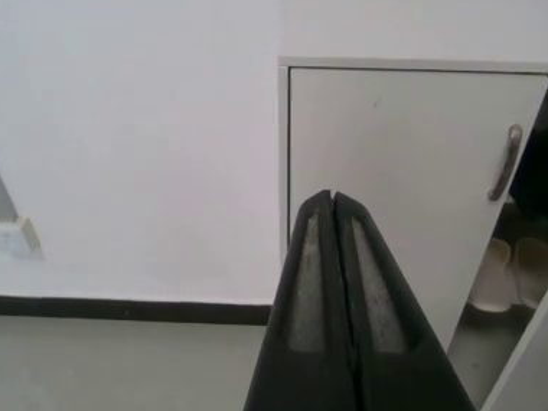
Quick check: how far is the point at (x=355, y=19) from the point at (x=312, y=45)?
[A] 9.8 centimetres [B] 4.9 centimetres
A
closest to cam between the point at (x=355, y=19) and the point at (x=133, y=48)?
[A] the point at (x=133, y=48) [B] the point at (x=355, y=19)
B
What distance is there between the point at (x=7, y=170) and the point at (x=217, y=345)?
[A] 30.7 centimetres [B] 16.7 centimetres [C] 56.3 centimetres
C
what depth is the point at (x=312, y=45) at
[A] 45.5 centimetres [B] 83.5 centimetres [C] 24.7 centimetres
A
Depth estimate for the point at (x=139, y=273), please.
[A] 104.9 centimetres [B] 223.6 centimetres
A
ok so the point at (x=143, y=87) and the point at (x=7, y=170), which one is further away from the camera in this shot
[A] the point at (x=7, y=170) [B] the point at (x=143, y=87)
A
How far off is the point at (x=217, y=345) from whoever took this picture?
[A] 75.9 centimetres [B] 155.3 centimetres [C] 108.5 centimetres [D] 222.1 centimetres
C
